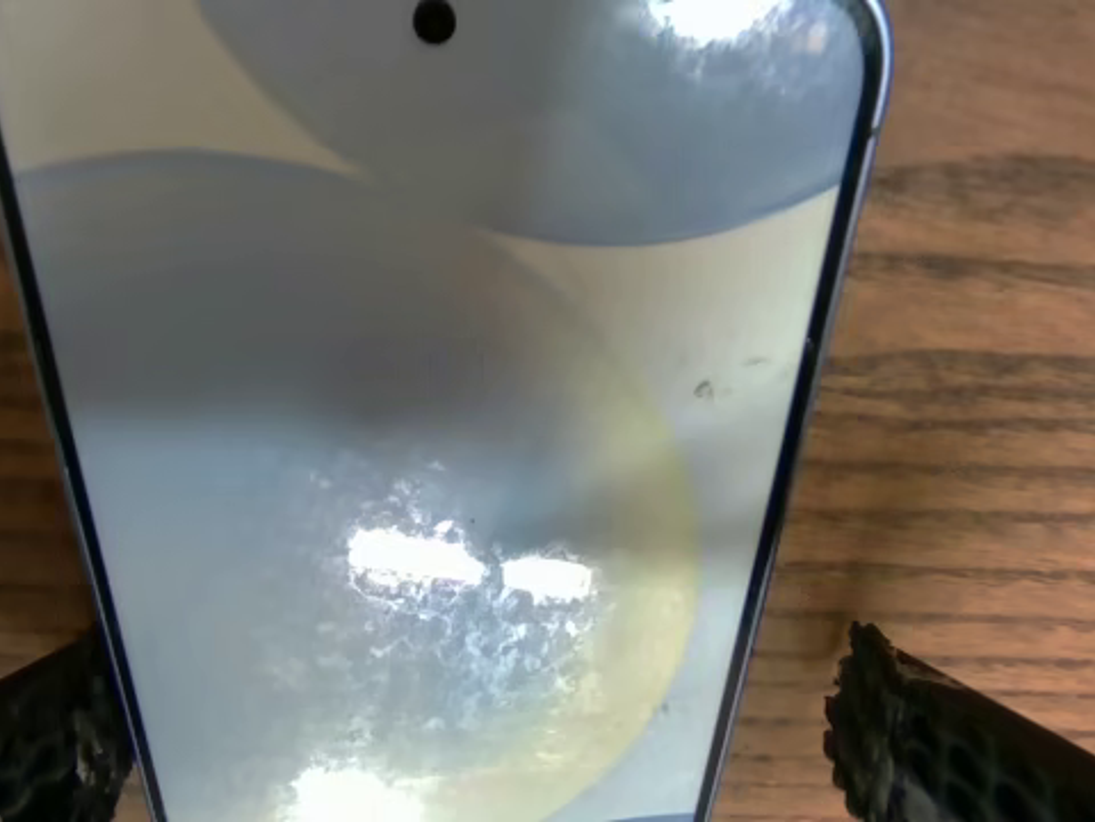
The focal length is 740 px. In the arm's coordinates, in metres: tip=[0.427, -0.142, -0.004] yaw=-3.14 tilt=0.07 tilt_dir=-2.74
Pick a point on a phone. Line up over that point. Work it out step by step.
Phone: pixel (430, 238)
Spot straight below the gripper: (487, 674)
Gap right in the image ≈ -0.006 m
Gap up in the image ≈ 0.056 m
Image right, in the arm's axes = (cos(yaw), sin(yaw)) = (cos(-3.14), sin(-3.14)) = (-1.000, -0.002)
Image up, in the arm's axes = (-sin(yaw), cos(yaw)) = (0.002, -1.000)
Move = gap right × image right + gap up × image up = -0.006 × (-1.000, -0.002) + 0.056 × (0.002, -1.000) = (0.006, -0.056) m
Goal = tip + move = (0.427, -0.142) + (0.006, -0.056) = (0.433, -0.198) m
Length of the move = √(0.006² + (-0.056)²) = 0.056 m
Lined up already (within 0.02 m)? 0.056 ≥ 0.02, so no
